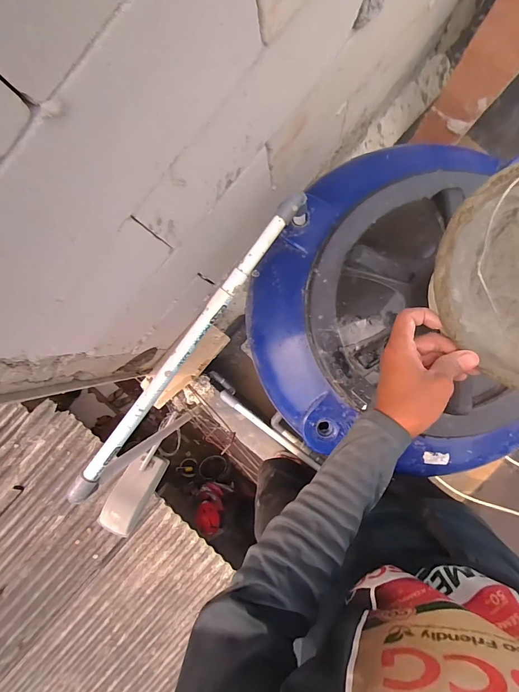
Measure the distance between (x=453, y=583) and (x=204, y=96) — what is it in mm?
632

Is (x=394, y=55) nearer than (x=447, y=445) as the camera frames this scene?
No

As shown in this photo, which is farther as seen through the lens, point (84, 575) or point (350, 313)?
point (84, 575)

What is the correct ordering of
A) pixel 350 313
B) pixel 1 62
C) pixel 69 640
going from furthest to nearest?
pixel 69 640 → pixel 350 313 → pixel 1 62

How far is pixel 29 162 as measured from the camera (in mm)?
336

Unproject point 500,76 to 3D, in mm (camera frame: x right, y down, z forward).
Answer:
(661, -741, 923)

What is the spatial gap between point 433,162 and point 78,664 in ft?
9.87

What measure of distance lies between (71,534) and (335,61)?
8.662 feet

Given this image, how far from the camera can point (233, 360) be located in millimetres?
1499

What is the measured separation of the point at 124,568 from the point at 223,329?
1789 millimetres

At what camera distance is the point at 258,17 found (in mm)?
437

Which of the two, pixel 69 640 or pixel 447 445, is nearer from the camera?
pixel 447 445

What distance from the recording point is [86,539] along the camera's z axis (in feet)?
6.97

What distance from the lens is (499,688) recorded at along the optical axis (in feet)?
0.61

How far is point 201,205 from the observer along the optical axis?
667 mm

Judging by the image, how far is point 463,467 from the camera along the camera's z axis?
2.087ft

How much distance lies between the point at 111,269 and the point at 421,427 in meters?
0.56

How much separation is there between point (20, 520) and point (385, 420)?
2.61 m

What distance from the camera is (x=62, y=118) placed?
1.079 ft

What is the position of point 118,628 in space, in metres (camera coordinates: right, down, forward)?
(-0.857, 1.723, 2.047)

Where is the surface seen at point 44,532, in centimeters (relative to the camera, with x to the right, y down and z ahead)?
(-136.1, 118.0, 212.6)

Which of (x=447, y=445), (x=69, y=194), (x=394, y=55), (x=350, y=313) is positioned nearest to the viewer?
(x=69, y=194)

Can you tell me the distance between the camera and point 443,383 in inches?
13.26
